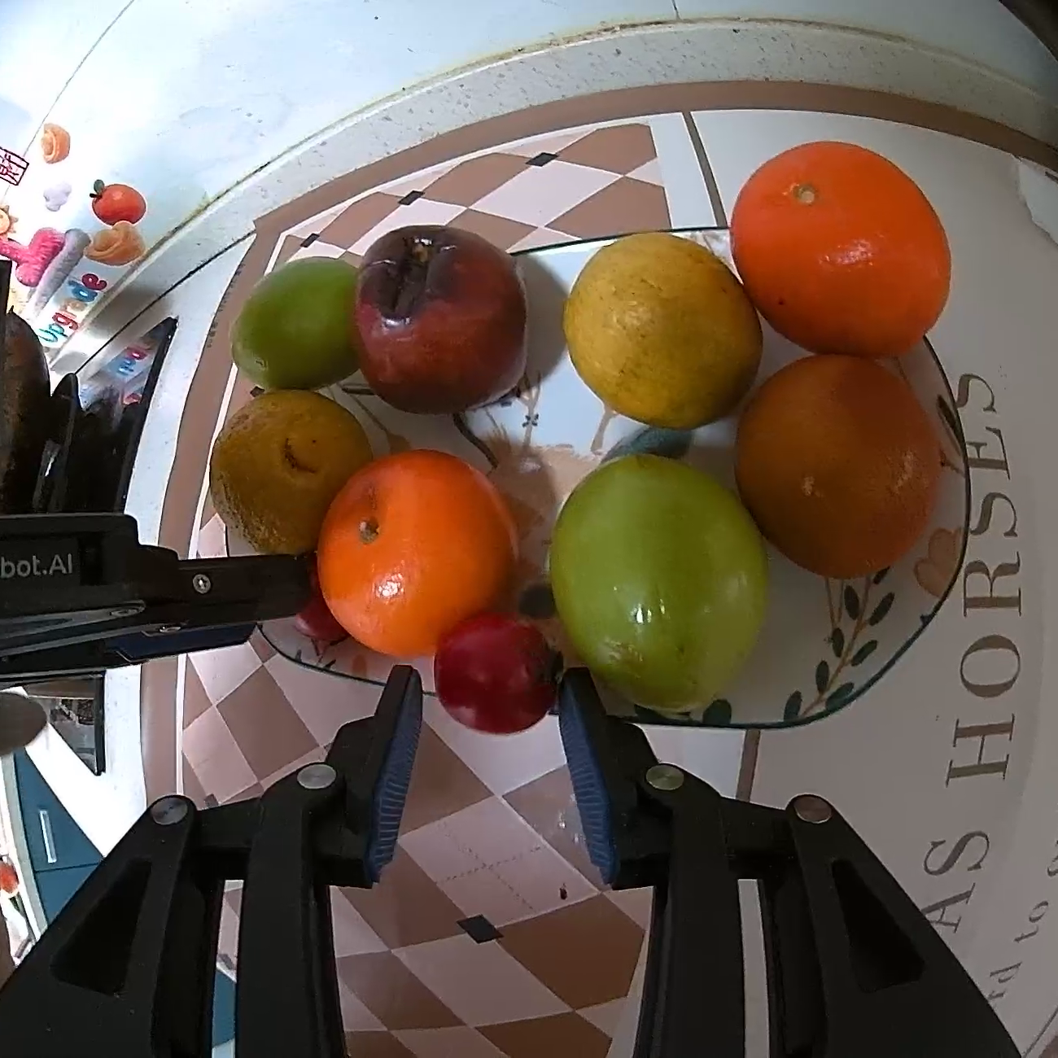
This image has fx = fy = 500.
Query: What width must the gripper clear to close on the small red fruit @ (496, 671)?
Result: 1.2 in
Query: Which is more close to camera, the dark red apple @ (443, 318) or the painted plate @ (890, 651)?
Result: the painted plate
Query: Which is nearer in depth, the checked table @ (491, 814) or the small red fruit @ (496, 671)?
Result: the small red fruit
